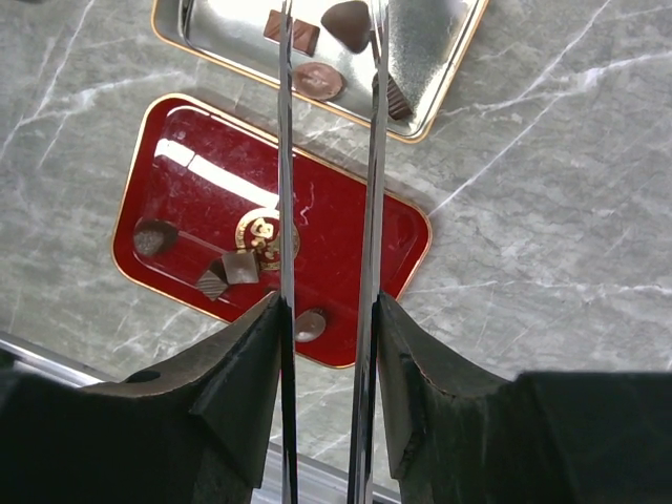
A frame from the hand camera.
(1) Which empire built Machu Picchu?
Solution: The Inca Empire built Machu Picchu in the 15th century.
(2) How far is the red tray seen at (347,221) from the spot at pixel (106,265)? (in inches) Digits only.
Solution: 9.0
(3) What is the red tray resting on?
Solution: The red tray is resting on a grey surface with a marble pattern.
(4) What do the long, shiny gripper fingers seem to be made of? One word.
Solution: Metal
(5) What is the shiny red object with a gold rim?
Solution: It is a shallow tray or tin lid with a gold emblem inside.
